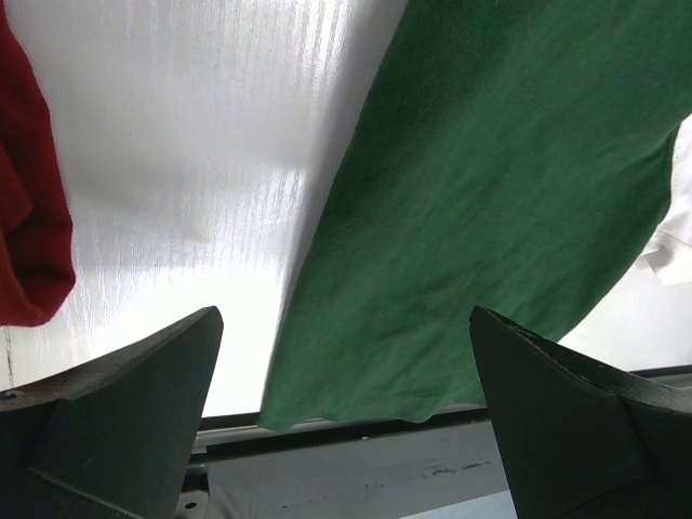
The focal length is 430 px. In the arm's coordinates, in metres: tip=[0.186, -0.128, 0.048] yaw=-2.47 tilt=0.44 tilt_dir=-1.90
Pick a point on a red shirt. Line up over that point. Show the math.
Red shirt: at (27, 216)
Spot straight below the gripper: (316, 263)
Offset right in the image ≈ -0.086 m
Offset up in the image ≈ 0.043 m
Image right, in the arm's axes = (cos(yaw), sin(yaw)) = (cos(-2.47), sin(-2.47)) = (-0.783, -0.622)
Image up, in the arm's axes = (-sin(yaw), cos(yaw)) = (0.622, -0.783)
Move = offset right × image right + offset up × image up = -0.086 × (-0.783, -0.622) + 0.043 × (0.622, -0.783) = (0.094, 0.020) m
Goal = tip + move = (0.186, -0.128) + (0.094, 0.020) = (0.280, -0.108) m
Distance to move = √(0.094² + 0.020²) = 0.096 m
Lined up already (within 0.02 m)? 0.096 ≥ 0.02, so no
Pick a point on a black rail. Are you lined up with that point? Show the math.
Black rail: at (357, 455)
Spot straight below the gripper: (316, 263)
Offset right in the image ≈ 0.021 m
Offset up in the image ≈ -0.171 m
Image right, in the arm's axes = (cos(yaw), sin(yaw)) = (cos(-2.47), sin(-2.47)) = (-0.783, -0.622)
Image up, in the arm's axes = (-sin(yaw), cos(yaw)) = (0.622, -0.783)
Move = offset right × image right + offset up × image up = 0.021 × (-0.783, -0.622) + (-0.171) × (0.622, -0.783) = (-0.123, 0.121) m
Goal = tip + move = (0.186, -0.128) + (-0.123, 0.121) = (0.063, -0.007) m
Distance to move = √((-0.123)² + 0.121²) = 0.173 m
Lined up (within 0.02 m)? 0.173 ≥ 0.02, so no
